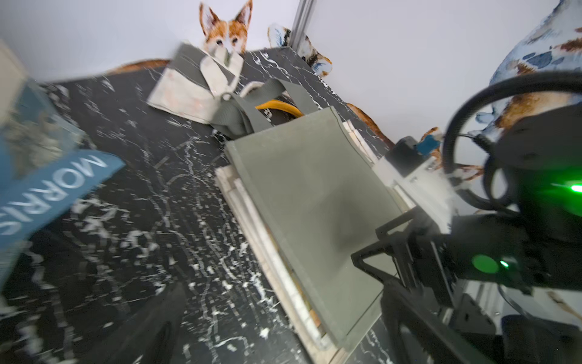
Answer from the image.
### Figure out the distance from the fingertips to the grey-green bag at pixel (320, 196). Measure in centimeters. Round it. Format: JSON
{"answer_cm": 26}

